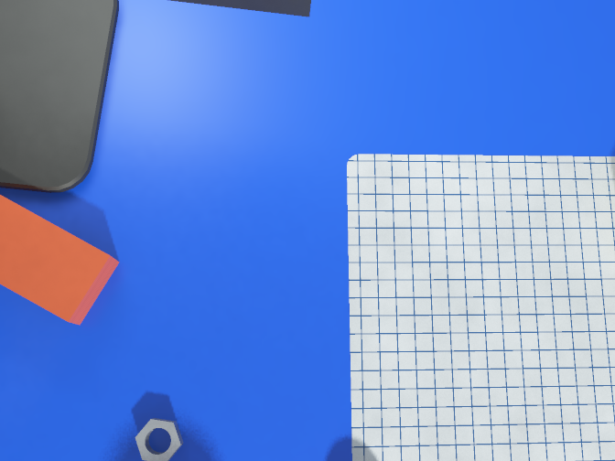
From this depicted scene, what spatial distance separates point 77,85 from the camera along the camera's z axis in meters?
0.51

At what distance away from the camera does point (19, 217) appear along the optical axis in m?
0.47

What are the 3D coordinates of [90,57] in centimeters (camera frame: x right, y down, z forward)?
(-15.7, -12.5, 50.9)

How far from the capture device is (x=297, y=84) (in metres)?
0.52

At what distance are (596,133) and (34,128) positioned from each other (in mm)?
413

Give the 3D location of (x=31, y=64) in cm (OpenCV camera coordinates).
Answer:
(-19.7, -11.9, 50.7)

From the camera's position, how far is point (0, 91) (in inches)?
19.75

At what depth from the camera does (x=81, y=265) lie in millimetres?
461

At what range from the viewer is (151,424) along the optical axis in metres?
0.45

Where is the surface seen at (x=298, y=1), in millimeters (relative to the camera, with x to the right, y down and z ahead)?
(-4, -121, 366)

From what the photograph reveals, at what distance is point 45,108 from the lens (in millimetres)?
500

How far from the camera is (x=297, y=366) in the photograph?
47.9 centimetres

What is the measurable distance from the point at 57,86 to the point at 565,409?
1.394ft

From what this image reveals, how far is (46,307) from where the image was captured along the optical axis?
1.492 ft
